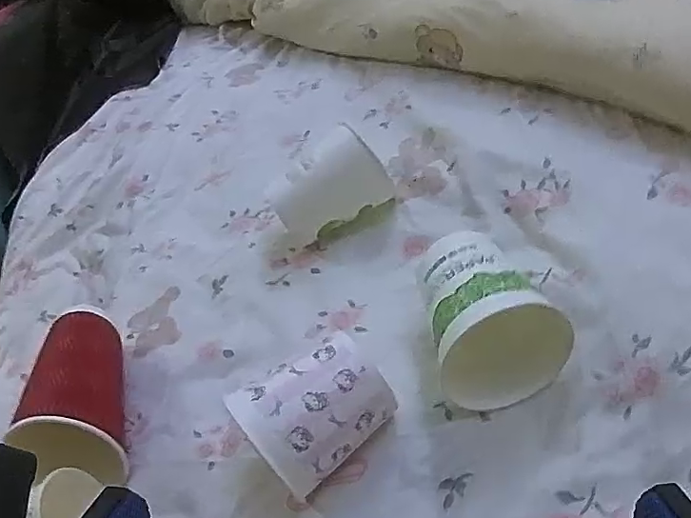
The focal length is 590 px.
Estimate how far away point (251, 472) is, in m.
0.327
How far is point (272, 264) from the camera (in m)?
0.435
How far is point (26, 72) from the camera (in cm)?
69.6
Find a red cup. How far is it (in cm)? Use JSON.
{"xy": [69, 419], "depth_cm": 30.4}
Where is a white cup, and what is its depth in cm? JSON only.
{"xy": [503, 341], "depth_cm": 27.9}
